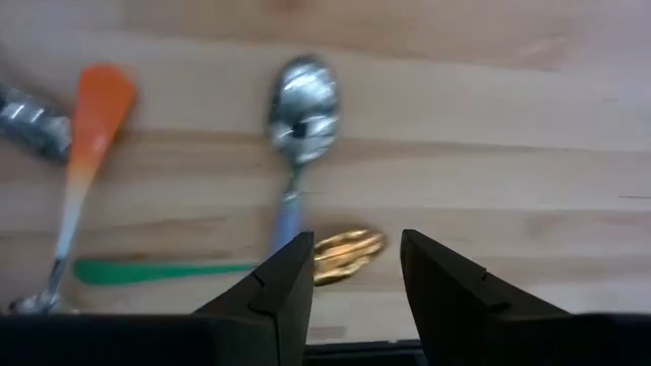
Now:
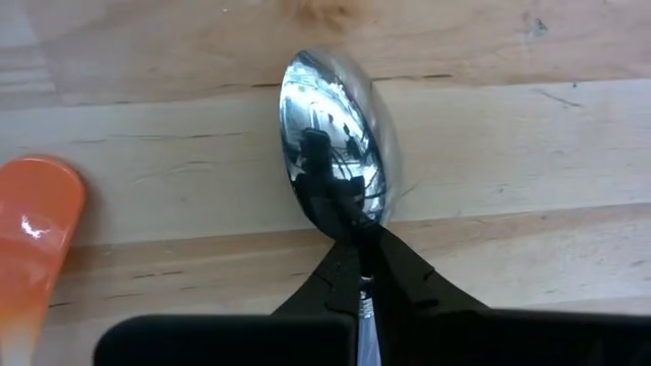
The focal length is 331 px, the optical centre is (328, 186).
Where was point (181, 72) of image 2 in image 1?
[204, 24]
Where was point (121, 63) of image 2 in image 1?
[169, 14]
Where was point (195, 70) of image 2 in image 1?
[213, 24]
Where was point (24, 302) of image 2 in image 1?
[87, 159]
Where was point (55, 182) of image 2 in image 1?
[117, 82]
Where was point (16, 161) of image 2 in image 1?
[95, 66]
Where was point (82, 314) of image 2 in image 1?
[115, 179]
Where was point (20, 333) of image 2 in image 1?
[80, 182]
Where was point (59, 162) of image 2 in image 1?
[121, 70]
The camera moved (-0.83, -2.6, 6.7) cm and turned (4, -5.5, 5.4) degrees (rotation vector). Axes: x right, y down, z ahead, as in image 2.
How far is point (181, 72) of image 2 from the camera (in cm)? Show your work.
Same point in image 1: (204, 24)
Lens distortion: small
Without the rotation = (204, 24) rotated by (-4, 5.5, -5.4) degrees = (229, 66)
Disparity in x = 229 − 181 = 48 px
Pixels from centre = 229 − 328 = -99 px
Depth = (focal length × move right − pixels from centre × move ahead) ÷ disparity = (331 × (-0.83) − (-99) × 6.7) ÷ 48 = (-274.73 − (-663.3)) ÷ 48 = 388.57 ÷ 48 = 8.1 cm
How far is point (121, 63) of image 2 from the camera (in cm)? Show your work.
Same point in image 1: (169, 14)
Lens distortion: small
Without the rotation = (169, 14) rotated by (-4, 5.5, -5.4) degrees = (197, 62)
Disparity in x = 197 − 121 = 76 px
Pixels from centre = 197 − 328 = -131 px
Depth = (focal length × move right − pixels from centre × move ahead) ÷ disparity = (331 × (-0.83) − (-131) × 6.7) ÷ 76 = (-274.73 − (-877.7)) ÷ 76 = 602.97 ÷ 76 = 7.9 cm
